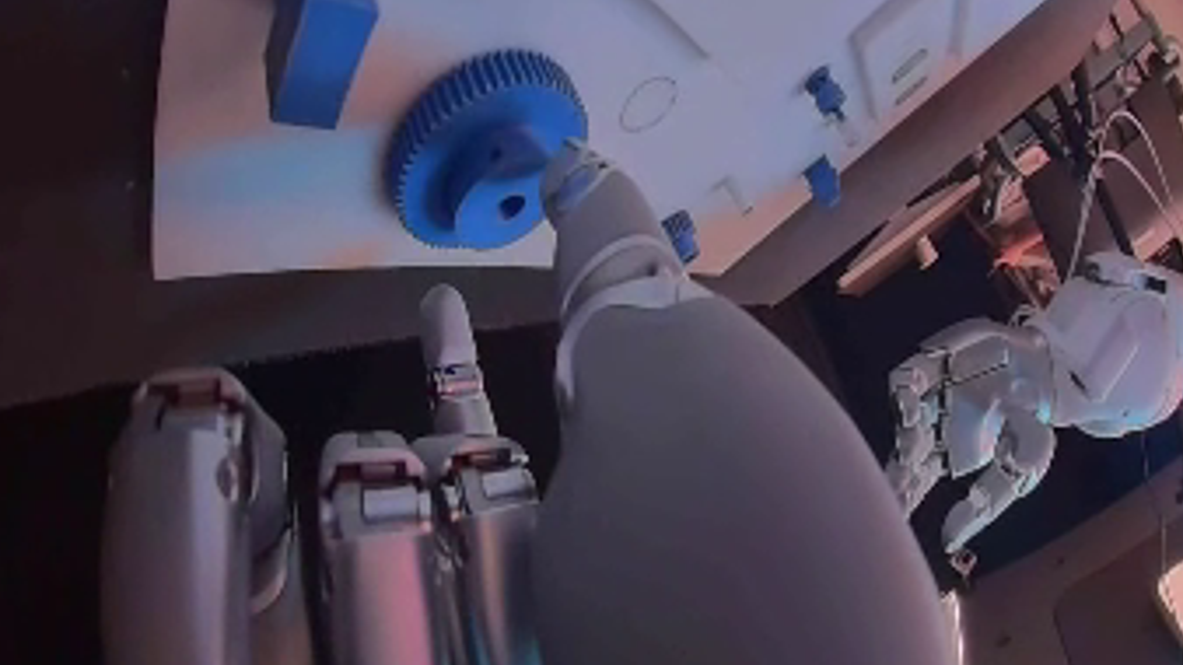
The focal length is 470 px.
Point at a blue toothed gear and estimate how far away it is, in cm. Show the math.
Pixel: (467, 159)
Edge pixels: (433, 242), (532, 52)
Span in the image = √((532 - 433)² + (242 - 52)²) = 214 px
True span ≈ 5.3 cm
Distance from the camera = focal length · true span / span in the image = 470 · 5.3 / 214 = 11.6 cm
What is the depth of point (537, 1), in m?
0.102
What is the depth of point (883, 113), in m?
0.241
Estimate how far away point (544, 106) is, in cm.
11.8
